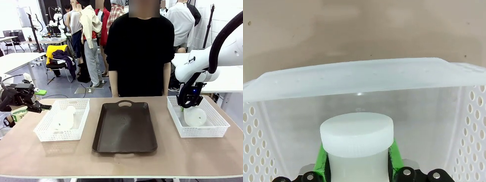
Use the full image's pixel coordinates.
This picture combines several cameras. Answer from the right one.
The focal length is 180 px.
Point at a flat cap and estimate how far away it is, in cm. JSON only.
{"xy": [356, 134], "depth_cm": 11.6}
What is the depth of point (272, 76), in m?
0.066
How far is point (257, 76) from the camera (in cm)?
14.1
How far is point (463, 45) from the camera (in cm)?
12.8
